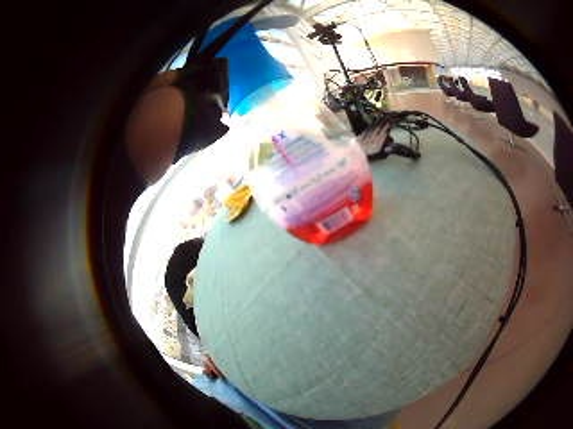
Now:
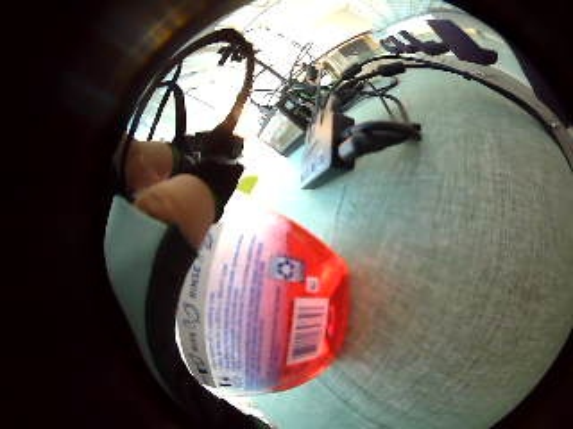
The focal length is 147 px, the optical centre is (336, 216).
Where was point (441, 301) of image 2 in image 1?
[409, 210]
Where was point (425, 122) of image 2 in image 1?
[424, 154]
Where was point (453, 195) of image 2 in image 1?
[423, 182]
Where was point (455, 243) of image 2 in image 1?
[418, 195]
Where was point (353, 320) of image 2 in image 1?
[366, 217]
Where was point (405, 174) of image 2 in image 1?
[405, 171]
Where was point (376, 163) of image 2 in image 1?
[395, 162]
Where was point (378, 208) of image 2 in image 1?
[389, 179]
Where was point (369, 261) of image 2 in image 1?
[380, 195]
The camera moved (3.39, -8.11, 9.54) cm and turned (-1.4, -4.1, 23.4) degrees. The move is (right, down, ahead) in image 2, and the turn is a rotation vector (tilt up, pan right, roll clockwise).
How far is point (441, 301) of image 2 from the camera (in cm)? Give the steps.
Match in image 1: (409, 210)
Lens distortion: too large to triangulate
Depth ~ 4.7 cm
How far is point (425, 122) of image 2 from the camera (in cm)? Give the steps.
Match in image 1: (424, 154)
Lens distortion: too large to triangulate
Depth ~ 9.2 cm
